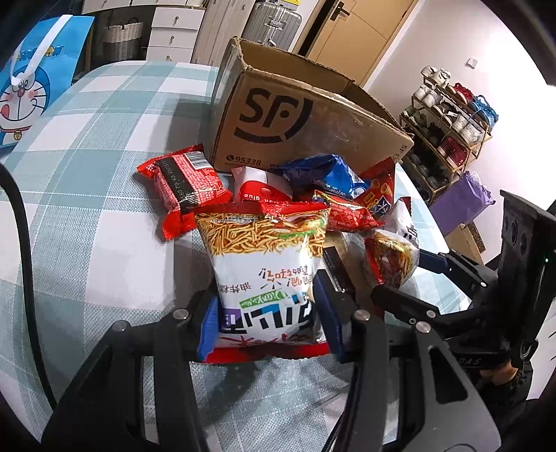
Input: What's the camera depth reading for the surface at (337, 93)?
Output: 13.6 in
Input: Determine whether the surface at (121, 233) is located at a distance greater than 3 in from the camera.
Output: yes
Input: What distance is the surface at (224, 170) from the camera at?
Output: 9.2 in
